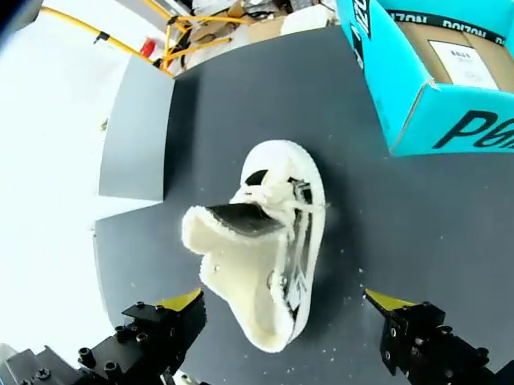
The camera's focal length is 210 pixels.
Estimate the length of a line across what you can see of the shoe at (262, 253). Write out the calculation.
Real size ≈ 15.8 cm
Opposite edges: (219, 295), (324, 195)
Size in pixels = sqrt((324 - 219)^2 + (295 - 195)^2) = 145 px
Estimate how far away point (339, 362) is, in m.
0.247
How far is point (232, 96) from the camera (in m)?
0.305
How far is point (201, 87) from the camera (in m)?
0.330
